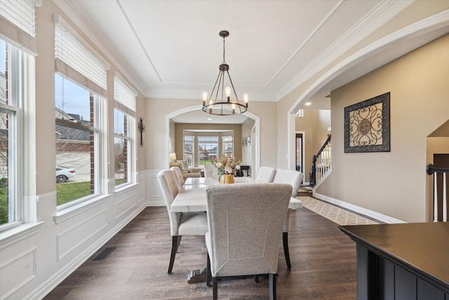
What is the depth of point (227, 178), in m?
2.564
